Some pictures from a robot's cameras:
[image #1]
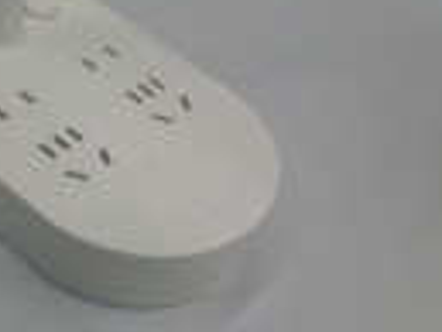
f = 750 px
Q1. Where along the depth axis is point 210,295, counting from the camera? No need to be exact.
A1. 26 cm

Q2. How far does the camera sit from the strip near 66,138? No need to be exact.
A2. 26 cm

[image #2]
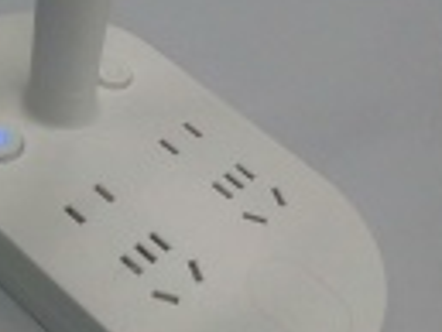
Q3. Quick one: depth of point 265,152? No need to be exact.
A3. 26 cm

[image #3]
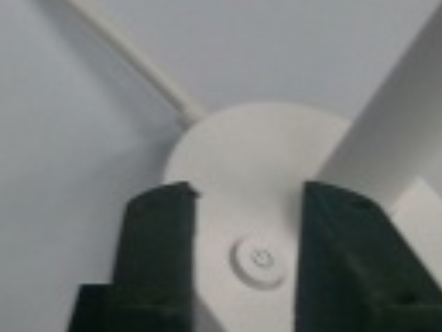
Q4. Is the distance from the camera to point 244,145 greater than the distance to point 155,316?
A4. yes

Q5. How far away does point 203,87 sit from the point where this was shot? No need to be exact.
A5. 29 cm

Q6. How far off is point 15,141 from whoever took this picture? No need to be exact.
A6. 24 cm

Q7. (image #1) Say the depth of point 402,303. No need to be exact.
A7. 28 cm

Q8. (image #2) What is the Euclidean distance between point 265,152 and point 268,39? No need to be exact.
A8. 11 cm

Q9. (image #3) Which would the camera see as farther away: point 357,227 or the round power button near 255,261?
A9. the round power button near 255,261

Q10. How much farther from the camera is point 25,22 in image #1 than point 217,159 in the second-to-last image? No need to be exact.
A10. 4 cm

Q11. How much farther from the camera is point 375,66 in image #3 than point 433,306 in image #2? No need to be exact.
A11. 6 cm

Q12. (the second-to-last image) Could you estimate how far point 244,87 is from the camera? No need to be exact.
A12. 33 cm

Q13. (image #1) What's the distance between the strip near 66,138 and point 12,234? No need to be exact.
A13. 4 cm

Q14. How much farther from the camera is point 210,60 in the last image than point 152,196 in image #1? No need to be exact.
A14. 5 cm

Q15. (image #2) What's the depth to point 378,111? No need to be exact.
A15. 34 cm

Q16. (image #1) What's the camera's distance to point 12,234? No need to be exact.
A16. 25 cm

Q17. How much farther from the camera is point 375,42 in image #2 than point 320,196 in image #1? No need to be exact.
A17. 7 cm

